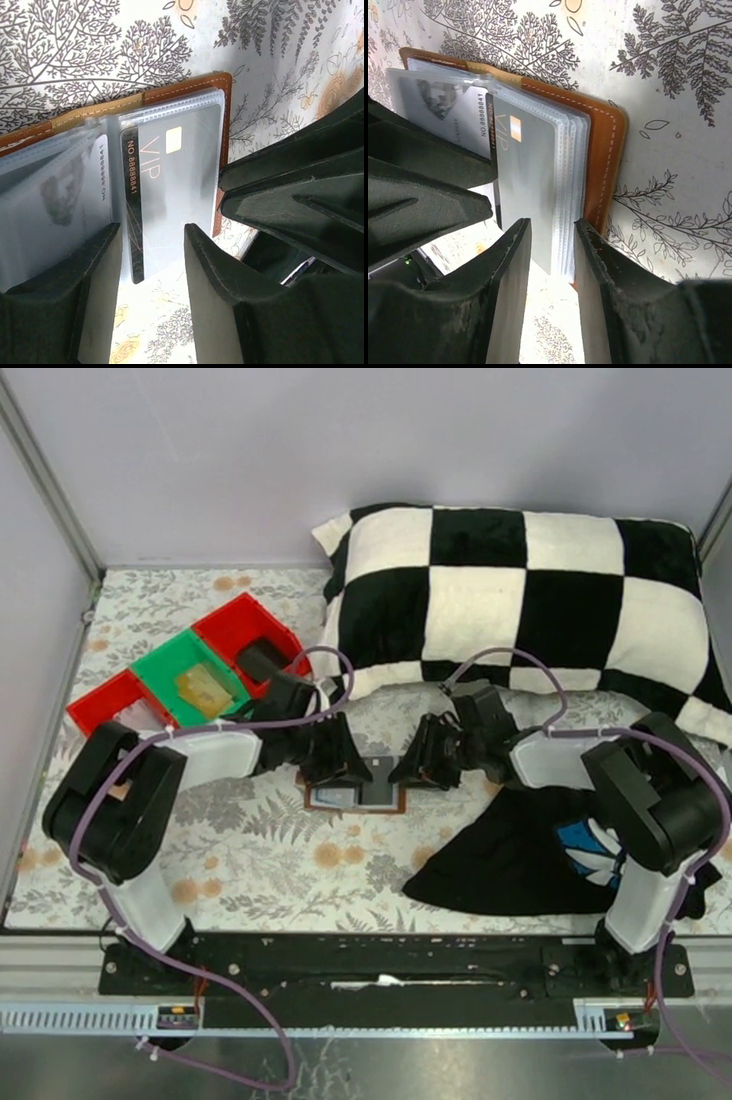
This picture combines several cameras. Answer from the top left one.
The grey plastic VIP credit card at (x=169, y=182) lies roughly 2.2 cm from the fingertips.
